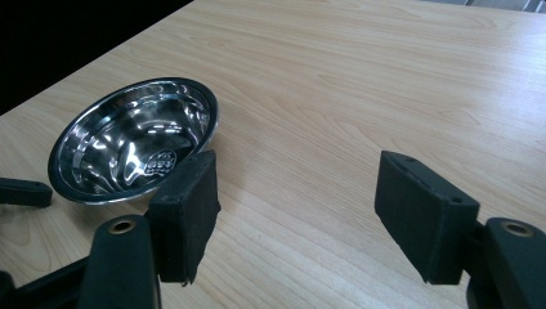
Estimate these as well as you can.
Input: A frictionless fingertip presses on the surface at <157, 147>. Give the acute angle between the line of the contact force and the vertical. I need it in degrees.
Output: about 15°
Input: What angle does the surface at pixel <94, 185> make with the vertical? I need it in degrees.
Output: about 38°
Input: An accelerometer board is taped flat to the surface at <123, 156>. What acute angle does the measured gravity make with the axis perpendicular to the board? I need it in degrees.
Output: about 40°
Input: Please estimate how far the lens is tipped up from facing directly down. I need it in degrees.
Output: about 41°
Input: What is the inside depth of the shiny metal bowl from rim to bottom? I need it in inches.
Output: about 1.6in
